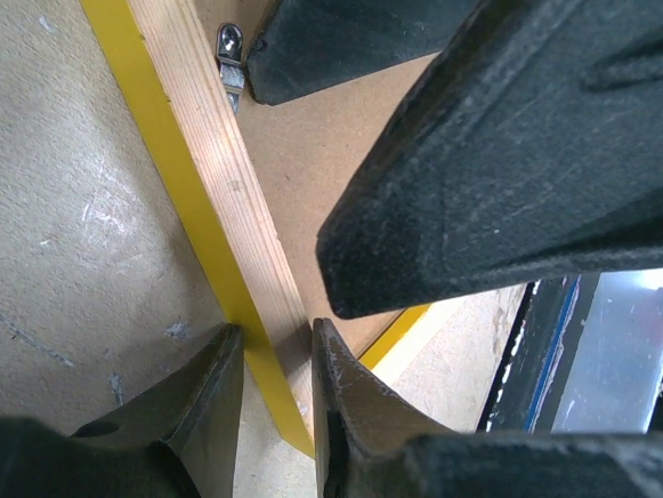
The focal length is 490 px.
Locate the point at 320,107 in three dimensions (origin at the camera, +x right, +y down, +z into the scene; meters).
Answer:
(-0.004, -0.046, 0.160)

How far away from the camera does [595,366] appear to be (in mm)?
452

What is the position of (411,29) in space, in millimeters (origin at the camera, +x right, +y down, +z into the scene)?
(21, -57, 129)

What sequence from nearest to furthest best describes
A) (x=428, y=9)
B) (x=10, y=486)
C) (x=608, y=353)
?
(x=10, y=486) → (x=428, y=9) → (x=608, y=353)

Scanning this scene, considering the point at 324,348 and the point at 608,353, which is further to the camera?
the point at 608,353

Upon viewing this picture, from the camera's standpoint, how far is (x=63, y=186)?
0.352 feet

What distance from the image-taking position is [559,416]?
39.8cm

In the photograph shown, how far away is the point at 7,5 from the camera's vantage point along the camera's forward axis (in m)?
0.094

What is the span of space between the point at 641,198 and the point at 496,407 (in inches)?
11.26

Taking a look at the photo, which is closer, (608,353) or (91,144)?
(91,144)

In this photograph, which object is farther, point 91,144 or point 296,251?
point 296,251

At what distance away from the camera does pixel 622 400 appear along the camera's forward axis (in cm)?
56.1

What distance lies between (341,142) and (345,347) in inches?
3.19

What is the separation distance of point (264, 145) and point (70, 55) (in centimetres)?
5.7

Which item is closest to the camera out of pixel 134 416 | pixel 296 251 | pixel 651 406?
pixel 134 416

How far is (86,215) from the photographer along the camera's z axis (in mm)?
112

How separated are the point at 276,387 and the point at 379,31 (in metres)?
0.106

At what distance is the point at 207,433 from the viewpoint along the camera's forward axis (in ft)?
0.257

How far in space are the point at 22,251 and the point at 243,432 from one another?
0.092 metres

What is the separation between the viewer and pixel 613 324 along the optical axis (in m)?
0.473

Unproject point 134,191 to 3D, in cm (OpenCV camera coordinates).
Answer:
(-5.0, -1.4, 12.0)

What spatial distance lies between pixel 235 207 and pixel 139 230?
1.03 inches

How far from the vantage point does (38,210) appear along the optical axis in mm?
104
